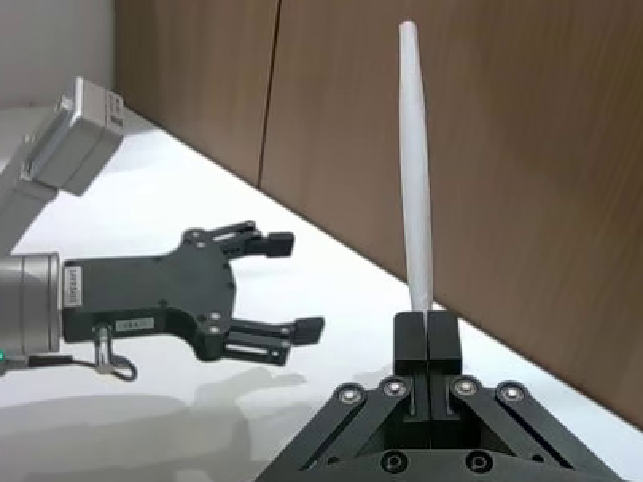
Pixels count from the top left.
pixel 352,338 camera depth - 57 cm
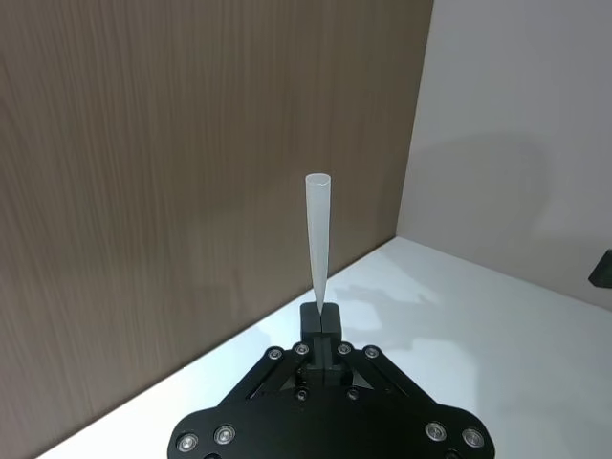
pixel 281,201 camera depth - 52 cm
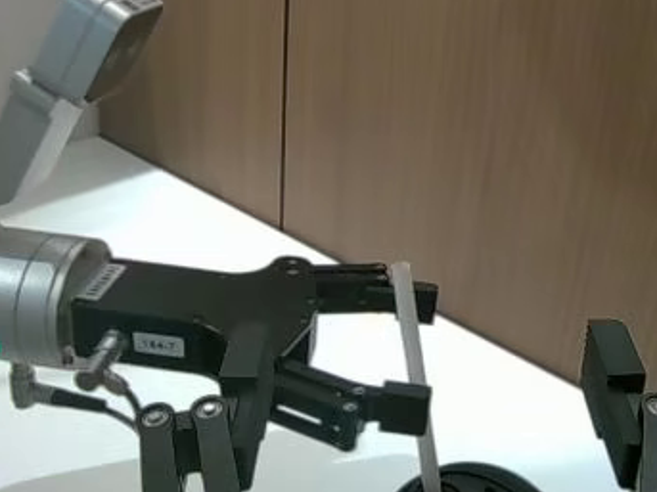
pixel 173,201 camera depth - 87 cm
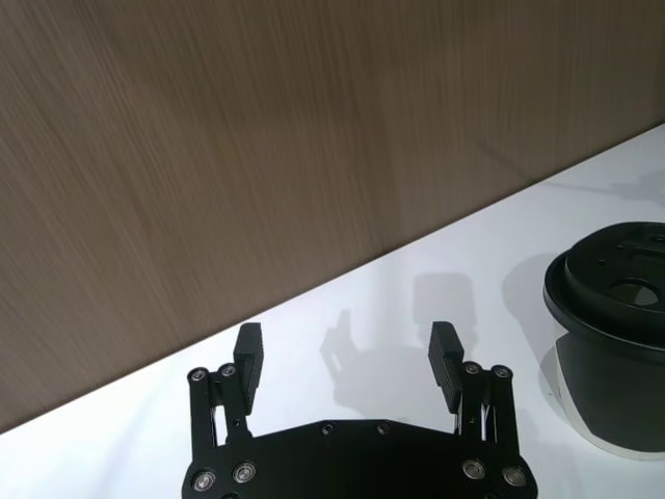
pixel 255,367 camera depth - 16 cm
